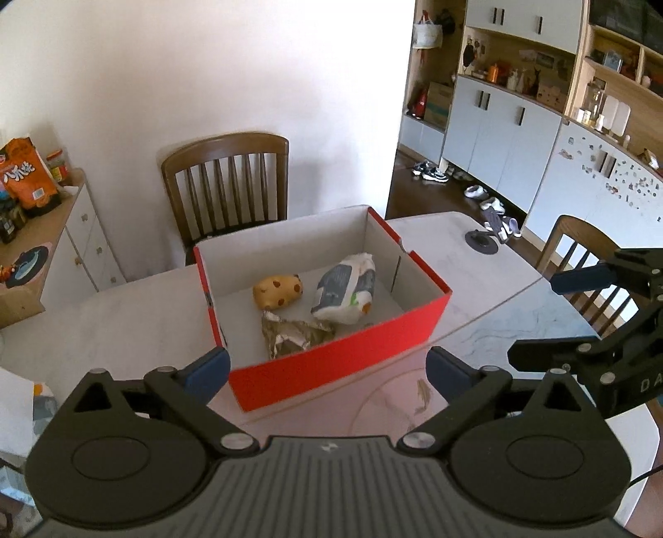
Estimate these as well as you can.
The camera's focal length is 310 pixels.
**camera to point (310, 344) distance pls**
15.0 inches.

**Is point (561, 121) or point (289, 365) the nearer one?**
Point (289, 365).

**Give the depth of point (237, 276) relative to the camera.**
18.3 inches.

**How far away does point (481, 79) sit from the point where this was shot?**
77.1 inches.

